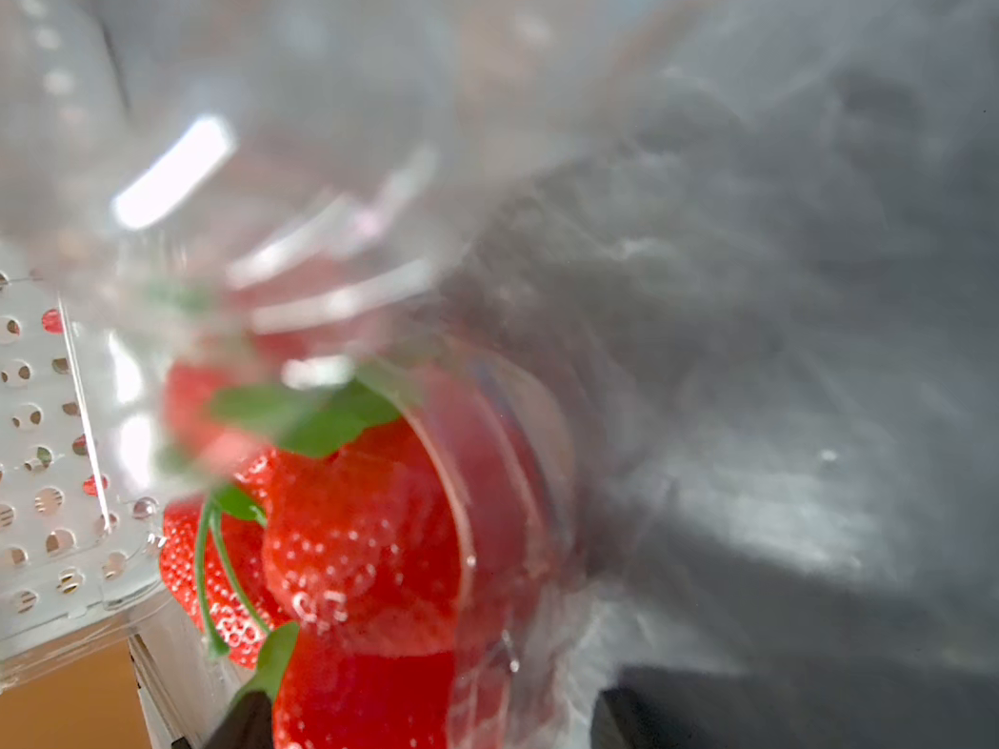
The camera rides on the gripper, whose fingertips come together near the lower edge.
Input: For alignment with the red strawberry at 362,710, would you move the gripper left or right? Answer in a sentence.
Output: To grasp the red strawberry at 362,710, the jaws have to slide left.
